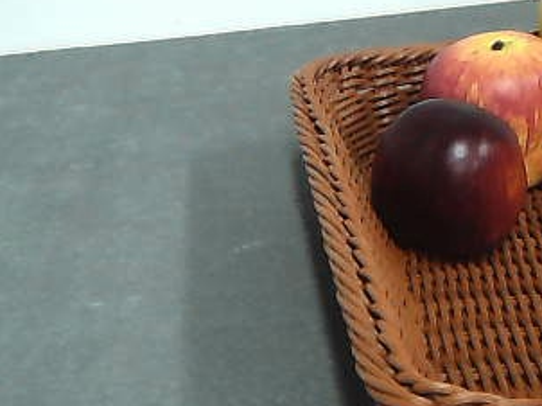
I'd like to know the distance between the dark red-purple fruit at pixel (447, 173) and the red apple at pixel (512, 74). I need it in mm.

69 millimetres

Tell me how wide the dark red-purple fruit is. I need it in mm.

62 millimetres

